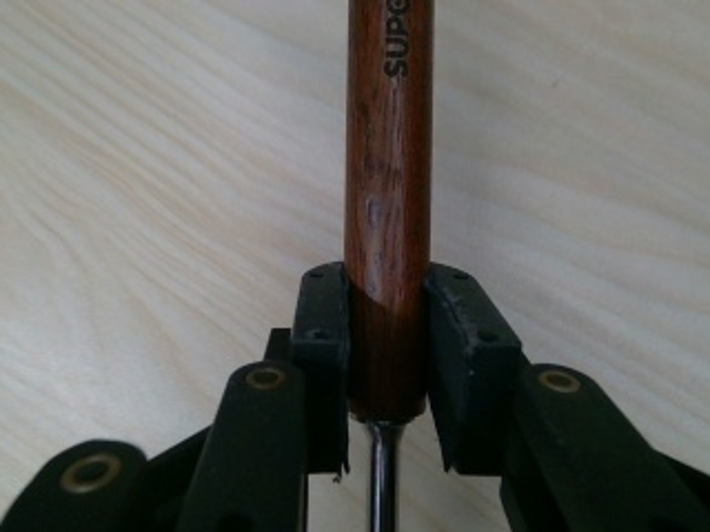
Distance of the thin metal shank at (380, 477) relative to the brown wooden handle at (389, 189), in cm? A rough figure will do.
5 cm

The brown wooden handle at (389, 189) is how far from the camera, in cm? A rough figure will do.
9 cm

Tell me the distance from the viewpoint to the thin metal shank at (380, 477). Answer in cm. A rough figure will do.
9 cm

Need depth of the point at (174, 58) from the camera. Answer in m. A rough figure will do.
0.16 m

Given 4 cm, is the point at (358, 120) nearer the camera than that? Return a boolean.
false

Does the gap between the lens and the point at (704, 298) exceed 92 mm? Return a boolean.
true

